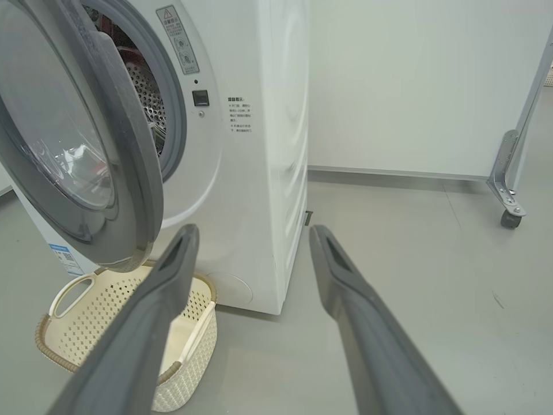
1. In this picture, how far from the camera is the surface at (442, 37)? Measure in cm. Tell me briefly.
69.0cm or so.
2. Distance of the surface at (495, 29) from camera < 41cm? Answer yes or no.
no
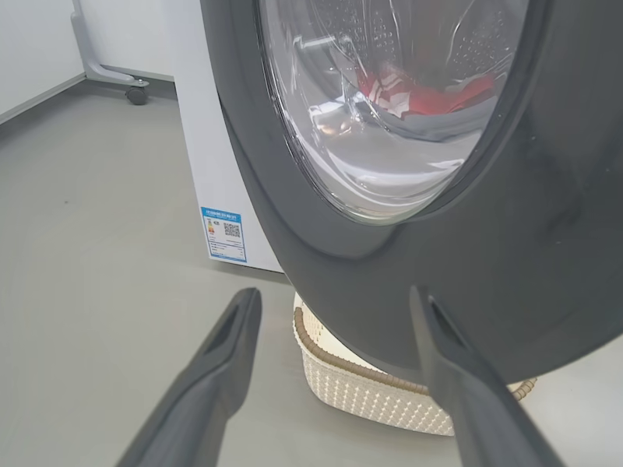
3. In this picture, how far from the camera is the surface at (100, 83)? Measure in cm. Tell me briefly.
114.3cm or so.
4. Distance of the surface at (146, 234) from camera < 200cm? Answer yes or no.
yes
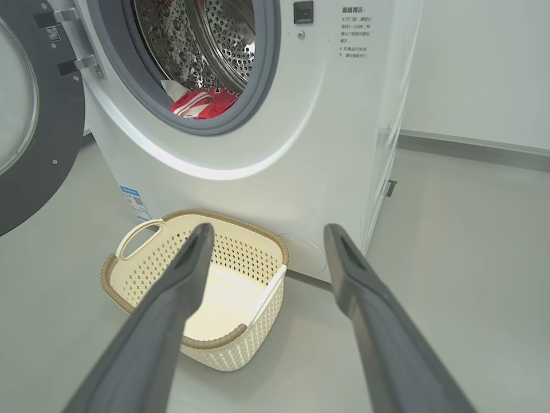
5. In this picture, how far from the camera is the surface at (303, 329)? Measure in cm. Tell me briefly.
45.5cm or so.
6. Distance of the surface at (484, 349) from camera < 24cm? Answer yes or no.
no
